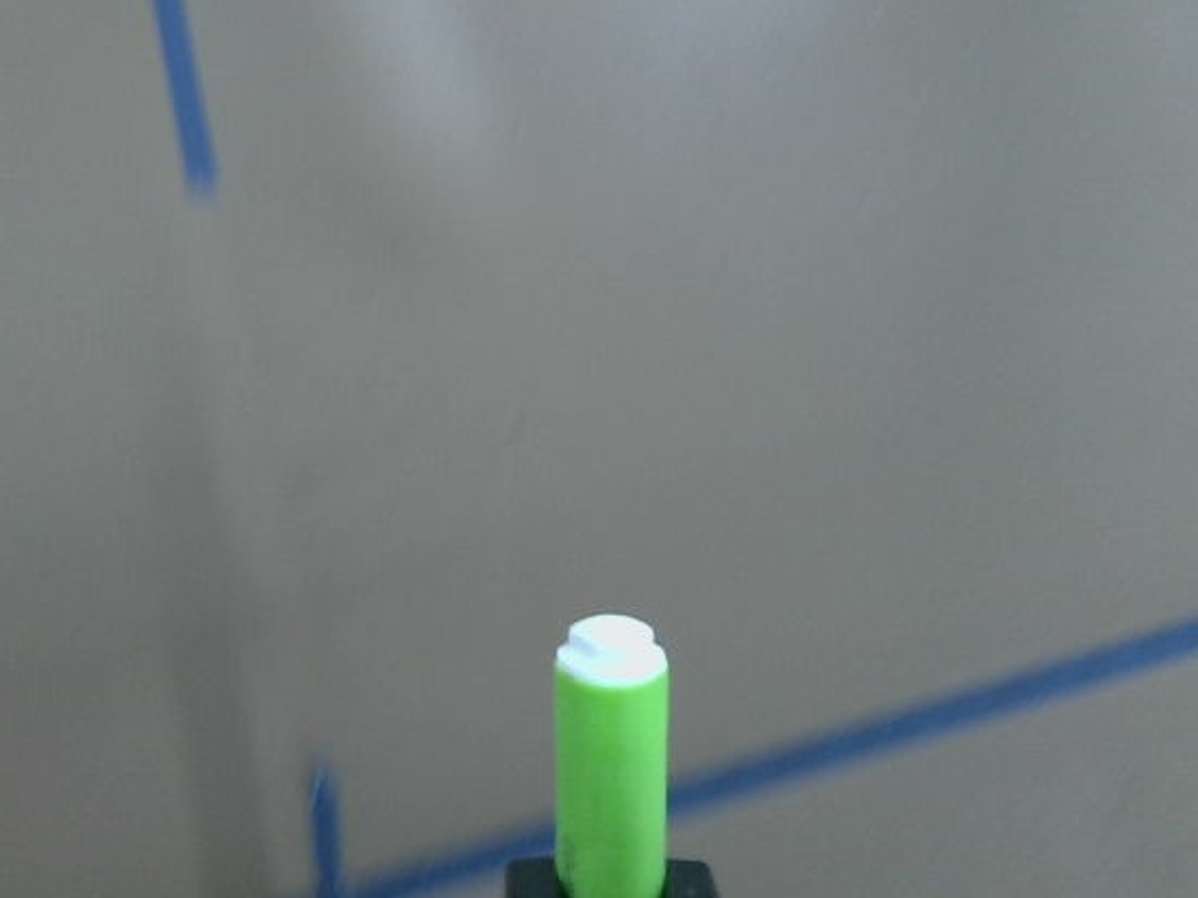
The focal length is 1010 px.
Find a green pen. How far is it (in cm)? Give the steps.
Pixel: (609, 668)
Edge pixels: (557, 756), (666, 756)
Size in the image = 666 - 557 = 109 px
True size: about 1.5 cm
Depth = focal length * true size / size in the image = 1010 * 1.5 / 109 = 13.9 cm
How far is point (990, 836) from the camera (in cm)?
28.5
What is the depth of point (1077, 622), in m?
0.300
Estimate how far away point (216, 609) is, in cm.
29.0
